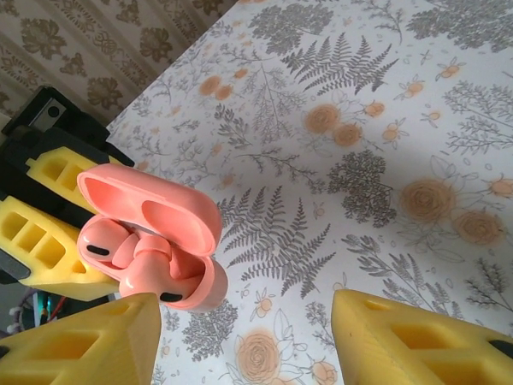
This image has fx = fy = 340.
The along-axis distance from the fingertips to the pink charging case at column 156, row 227 works out to 0.033 metres.
The lateral correction needed for the pink charging case is to the left.
